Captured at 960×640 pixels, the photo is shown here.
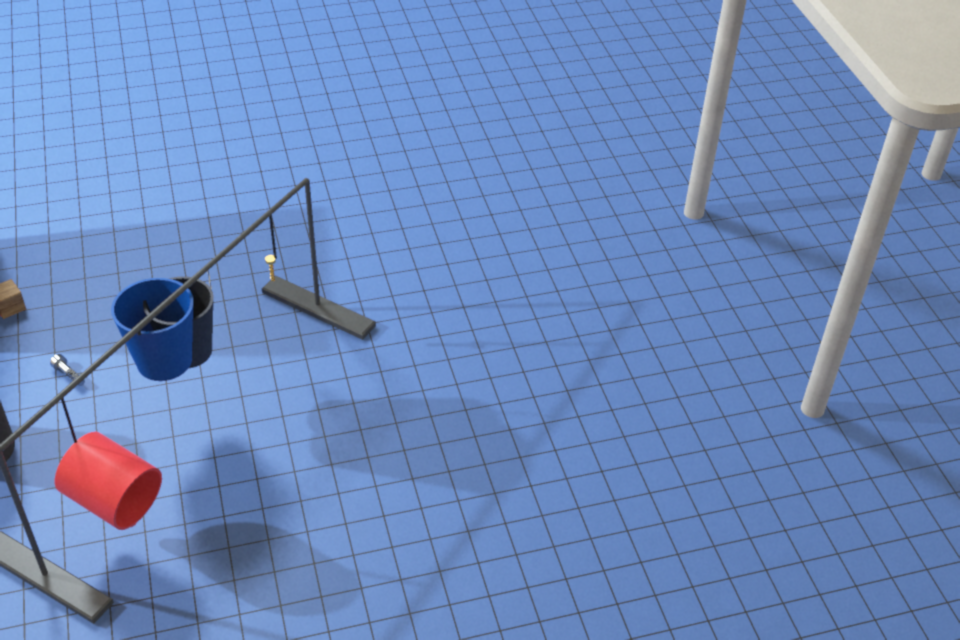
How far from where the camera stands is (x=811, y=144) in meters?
1.904

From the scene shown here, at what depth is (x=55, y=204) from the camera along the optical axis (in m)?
1.755

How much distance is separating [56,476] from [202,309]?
250 millimetres

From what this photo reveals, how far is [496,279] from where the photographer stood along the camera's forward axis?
1.671 meters

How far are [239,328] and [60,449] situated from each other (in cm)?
27.0

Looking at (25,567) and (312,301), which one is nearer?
(25,567)

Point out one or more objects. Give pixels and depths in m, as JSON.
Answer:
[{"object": "bolt", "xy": [62, 365], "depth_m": 1.521}, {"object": "mug", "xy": [107, 479], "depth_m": 1.250}]

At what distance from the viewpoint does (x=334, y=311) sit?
1.603 meters

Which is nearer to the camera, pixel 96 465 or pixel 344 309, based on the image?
pixel 96 465

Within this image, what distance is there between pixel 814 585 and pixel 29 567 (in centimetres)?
83.5

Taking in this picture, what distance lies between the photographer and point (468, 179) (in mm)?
1820

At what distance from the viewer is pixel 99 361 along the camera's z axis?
49.28 inches

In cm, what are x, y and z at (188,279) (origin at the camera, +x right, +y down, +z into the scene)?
(-32.4, -4.5, 139.1)

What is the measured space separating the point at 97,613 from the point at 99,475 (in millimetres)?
149

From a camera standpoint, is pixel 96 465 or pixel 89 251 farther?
pixel 89 251

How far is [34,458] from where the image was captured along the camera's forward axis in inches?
56.56

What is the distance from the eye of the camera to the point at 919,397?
154.2 centimetres

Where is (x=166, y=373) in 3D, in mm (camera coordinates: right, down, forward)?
(-340, 58, 1356)
